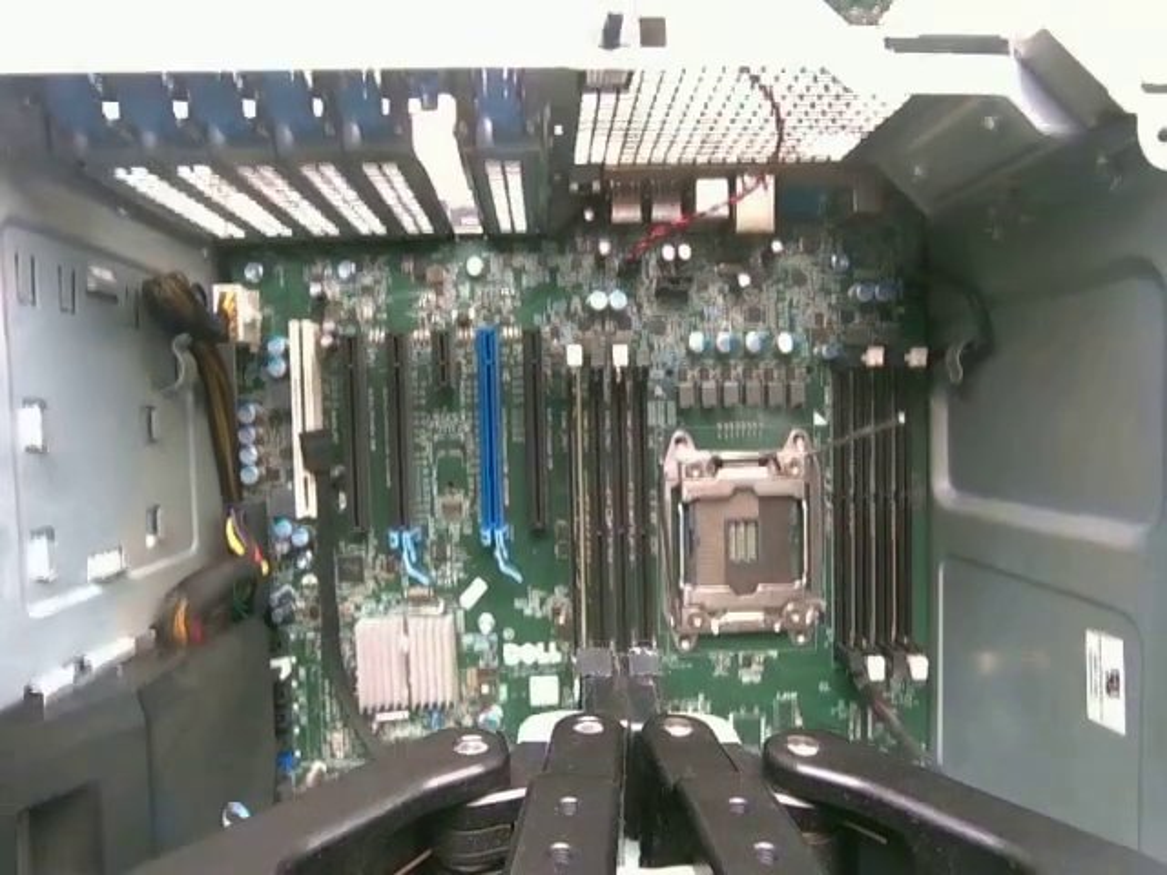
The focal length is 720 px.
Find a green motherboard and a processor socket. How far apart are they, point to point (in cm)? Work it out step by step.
Green motherboard: at (520, 381), depth ≈ 33.0 cm
Processor socket: at (739, 514), depth ≈ 33.4 cm
Gap across the image ≈ 11.8 cm
Depth gap = 33.4 - 33.0 = 0.4 cm
Distance = sqrt(gap across the image^2 + depth gap^2) = sqrt(11.8^2 + 0.4^2) = 11.8 cm
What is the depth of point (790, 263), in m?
0.34
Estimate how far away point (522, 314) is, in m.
0.33
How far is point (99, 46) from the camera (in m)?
0.17
